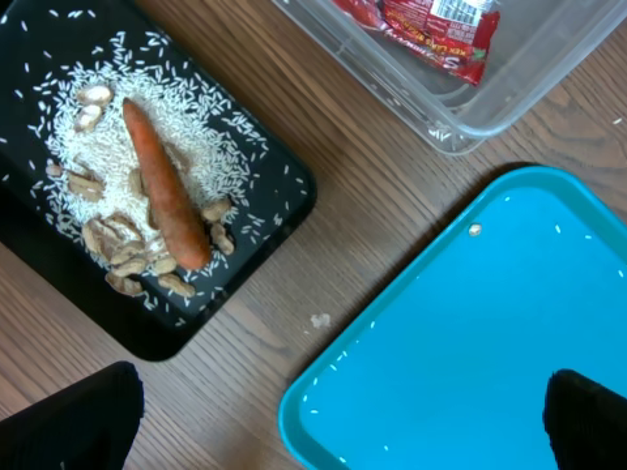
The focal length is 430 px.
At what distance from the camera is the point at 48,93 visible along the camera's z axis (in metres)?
0.327

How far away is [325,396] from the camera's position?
345 millimetres

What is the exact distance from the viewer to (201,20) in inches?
12.16

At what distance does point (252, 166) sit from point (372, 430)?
0.233m

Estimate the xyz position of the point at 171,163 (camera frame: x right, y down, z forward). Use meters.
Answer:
(-0.103, -0.052, 0.320)

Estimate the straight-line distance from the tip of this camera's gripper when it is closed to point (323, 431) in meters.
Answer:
0.287

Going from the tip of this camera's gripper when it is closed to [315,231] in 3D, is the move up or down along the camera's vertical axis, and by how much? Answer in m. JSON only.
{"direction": "up", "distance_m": 0.037}

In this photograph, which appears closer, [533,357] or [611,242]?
[611,242]

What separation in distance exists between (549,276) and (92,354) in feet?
1.224

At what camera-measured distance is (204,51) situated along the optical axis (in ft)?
1.024

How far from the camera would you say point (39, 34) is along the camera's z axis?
32.1 centimetres

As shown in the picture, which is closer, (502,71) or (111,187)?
(502,71)

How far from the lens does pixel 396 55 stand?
0.953ft

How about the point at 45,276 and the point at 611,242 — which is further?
the point at 45,276

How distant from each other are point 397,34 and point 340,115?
6.8cm

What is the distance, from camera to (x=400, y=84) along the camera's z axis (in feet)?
0.968

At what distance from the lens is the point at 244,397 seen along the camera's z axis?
0.356 metres

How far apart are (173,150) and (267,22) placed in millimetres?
114

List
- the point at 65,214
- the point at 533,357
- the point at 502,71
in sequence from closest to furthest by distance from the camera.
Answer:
1. the point at 502,71
2. the point at 533,357
3. the point at 65,214

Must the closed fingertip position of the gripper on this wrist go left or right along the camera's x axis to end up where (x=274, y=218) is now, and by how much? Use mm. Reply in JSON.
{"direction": "left", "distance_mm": 35}

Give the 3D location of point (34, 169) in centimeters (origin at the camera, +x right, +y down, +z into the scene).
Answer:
(-21.2, -5.0, 33.9)

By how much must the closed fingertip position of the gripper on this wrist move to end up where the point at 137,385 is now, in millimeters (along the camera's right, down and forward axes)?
(-46, 0, 4)

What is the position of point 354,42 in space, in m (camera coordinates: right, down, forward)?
(0.029, -0.134, 0.295)

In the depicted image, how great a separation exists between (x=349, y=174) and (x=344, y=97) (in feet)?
0.182

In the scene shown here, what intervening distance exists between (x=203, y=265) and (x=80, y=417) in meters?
0.240

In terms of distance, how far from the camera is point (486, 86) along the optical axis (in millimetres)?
289

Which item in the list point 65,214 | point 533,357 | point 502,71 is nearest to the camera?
point 502,71
